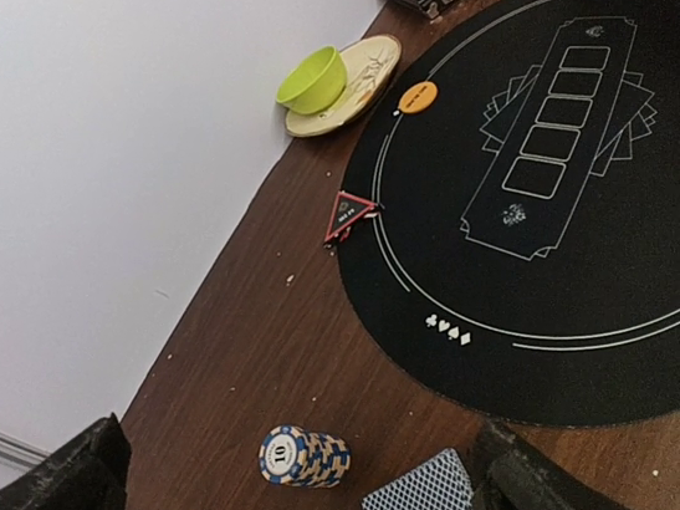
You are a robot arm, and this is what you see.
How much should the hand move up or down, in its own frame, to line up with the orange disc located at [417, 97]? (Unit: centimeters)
Go 4.3 cm up.
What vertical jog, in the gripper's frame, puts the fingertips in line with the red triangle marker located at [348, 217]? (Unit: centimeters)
It's 6.5 cm down in the gripper's frame.
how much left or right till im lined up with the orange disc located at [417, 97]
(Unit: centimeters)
13.4 cm right, roughly.
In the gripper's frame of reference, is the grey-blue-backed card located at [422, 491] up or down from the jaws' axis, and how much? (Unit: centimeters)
It's 13.7 cm down.
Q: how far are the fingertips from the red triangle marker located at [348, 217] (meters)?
It's 0.320 m.
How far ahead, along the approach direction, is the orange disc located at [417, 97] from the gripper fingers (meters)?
Roughly 0.404 m ahead of the tips.
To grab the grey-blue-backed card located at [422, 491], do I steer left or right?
Hmm, right.
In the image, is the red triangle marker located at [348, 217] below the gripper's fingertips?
No.
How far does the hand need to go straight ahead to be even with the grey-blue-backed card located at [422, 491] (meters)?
0.063 m along the approach axis.
